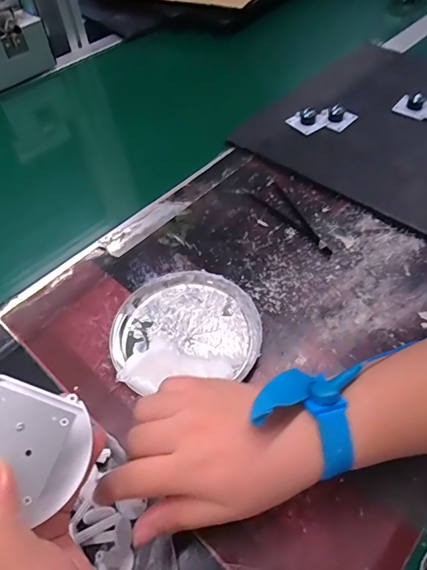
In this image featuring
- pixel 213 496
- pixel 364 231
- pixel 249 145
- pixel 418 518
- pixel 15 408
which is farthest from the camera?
pixel 249 145

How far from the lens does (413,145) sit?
0.509 metres

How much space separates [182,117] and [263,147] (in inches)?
19.67

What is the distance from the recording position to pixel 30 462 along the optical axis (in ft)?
0.583

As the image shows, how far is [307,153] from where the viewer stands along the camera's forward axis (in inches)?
18.88

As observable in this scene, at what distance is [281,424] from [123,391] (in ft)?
0.502

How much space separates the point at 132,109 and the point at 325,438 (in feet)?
2.880

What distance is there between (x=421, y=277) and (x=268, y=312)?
6.03 inches

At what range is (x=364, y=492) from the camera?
277 millimetres

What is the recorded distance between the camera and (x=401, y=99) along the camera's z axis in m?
0.554

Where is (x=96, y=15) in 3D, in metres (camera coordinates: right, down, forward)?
(-0.237, -0.547, 0.815)

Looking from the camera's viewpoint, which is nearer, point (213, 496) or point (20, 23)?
point (213, 496)

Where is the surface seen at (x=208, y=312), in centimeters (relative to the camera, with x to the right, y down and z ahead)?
(-0.5, 2.5, 37.3)

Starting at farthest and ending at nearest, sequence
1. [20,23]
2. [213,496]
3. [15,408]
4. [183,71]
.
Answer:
[183,71] → [20,23] → [213,496] → [15,408]

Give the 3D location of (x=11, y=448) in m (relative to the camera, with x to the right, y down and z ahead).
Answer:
(-0.089, 0.072, 0.176)

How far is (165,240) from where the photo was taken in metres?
0.433

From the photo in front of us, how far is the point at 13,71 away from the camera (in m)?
0.658

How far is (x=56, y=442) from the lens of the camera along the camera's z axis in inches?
7.29

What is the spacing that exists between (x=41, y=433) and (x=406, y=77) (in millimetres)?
701

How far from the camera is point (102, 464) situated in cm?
29.2

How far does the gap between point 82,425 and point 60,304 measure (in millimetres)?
205

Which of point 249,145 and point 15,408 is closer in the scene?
point 15,408
